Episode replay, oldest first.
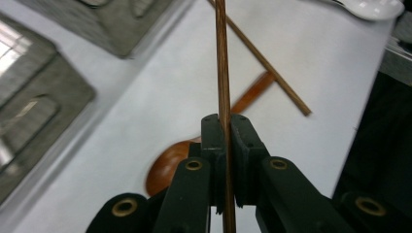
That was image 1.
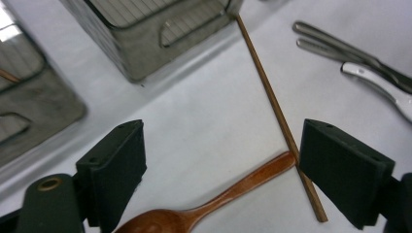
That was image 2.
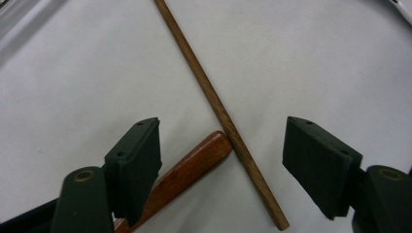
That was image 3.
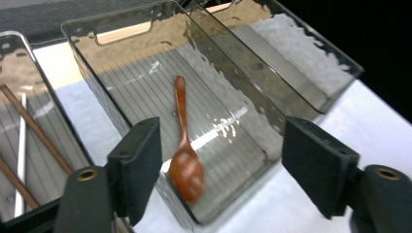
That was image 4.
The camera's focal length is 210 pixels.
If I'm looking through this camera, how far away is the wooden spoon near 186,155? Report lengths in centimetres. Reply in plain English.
Measured from the camera, the wooden spoon near 186,155 is 24.8 cm away.
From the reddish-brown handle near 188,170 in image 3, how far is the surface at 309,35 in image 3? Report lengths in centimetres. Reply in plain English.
Between the reddish-brown handle near 188,170 in image 3 and the surface at 309,35 in image 3, the distance is 12.1 cm.
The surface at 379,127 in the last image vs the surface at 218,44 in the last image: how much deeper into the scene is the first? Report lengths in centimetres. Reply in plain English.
Measured from the camera, the surface at 379,127 in the last image sits behind the surface at 218,44 in the last image by 6.3 cm.
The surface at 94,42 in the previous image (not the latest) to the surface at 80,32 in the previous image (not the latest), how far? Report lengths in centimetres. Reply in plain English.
The segment joining the surface at 94,42 in the previous image (not the latest) and the surface at 80,32 in the previous image (not the latest) has a length of 1.1 cm.
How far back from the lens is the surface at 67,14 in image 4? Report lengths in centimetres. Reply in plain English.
The depth of the surface at 67,14 in image 4 is 123.6 cm.
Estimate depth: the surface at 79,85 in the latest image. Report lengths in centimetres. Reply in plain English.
From where the picture was taken, the surface at 79,85 in the latest image is about 28.1 cm away.
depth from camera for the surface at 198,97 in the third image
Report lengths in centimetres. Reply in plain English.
The surface at 198,97 in the third image lies at roughly 13.1 cm from the camera.
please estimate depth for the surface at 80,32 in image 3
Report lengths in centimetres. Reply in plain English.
The surface at 80,32 in image 3 is at a depth of 12.9 cm.
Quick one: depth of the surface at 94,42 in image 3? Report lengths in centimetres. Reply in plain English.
The surface at 94,42 in image 3 sits 12.9 cm from the camera.
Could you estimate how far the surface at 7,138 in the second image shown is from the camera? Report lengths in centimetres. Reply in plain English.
The depth of the surface at 7,138 in the second image shown is 14.1 cm.
